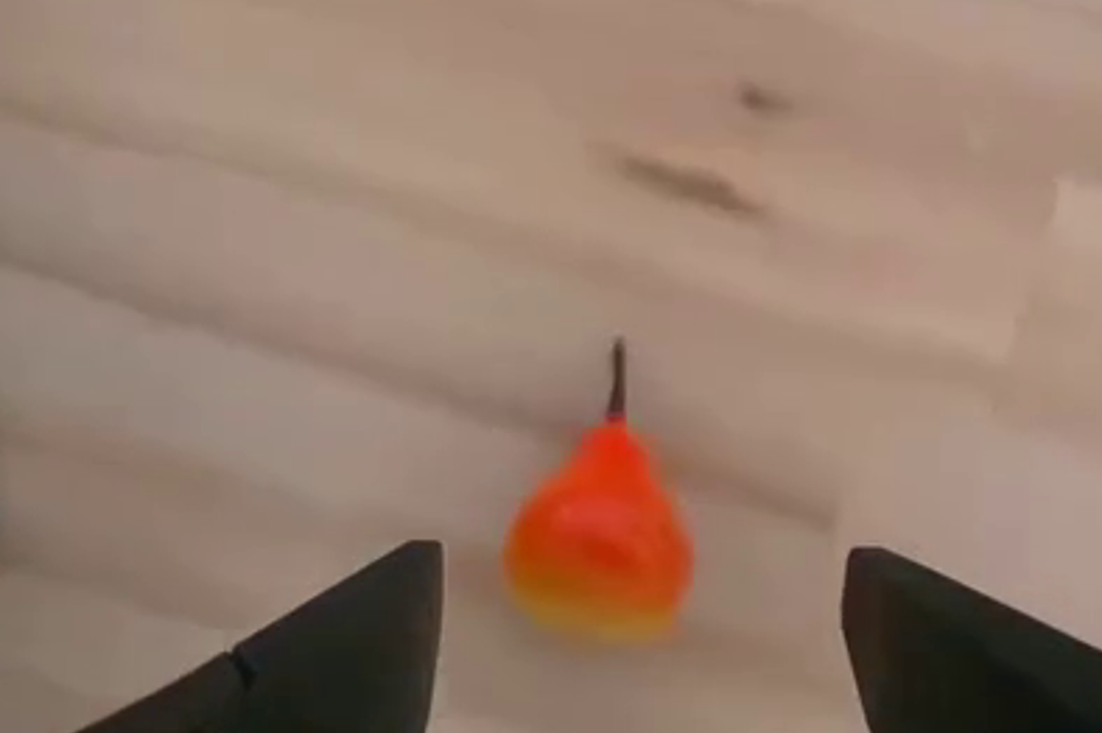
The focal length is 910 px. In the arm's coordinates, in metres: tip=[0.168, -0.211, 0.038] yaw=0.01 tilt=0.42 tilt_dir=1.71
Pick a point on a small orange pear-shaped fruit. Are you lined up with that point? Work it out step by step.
Small orange pear-shaped fruit: pixel (597, 555)
Where the gripper would land: (655, 554)
Gap right in the picture ≈ -0.008 m
Gap up in the picture ≈ 0.000 m
Picture right, in the arm's axes = (cos(yaw), sin(yaw)) = (cos(0.01), sin(0.01)) = (1.000, 0.010)
Picture up, in the arm's axes = (-sin(yaw), cos(yaw)) = (-0.010, 1.000)
Move = gap right · picture right + gap up · picture up = -0.008 · (1.000, 0.010) + 0.000 · (-0.010, 1.000) = (-0.008, 0.000) m
Goal = tip + move = (0.168, -0.211) + (-0.008, 0.000) = (0.160, -0.211) m
Distance to move = √((-0.008)² + 0.000²) = 0.008 m
Lined up (within 0.02 m)? 0.008 < 0.02, so yes
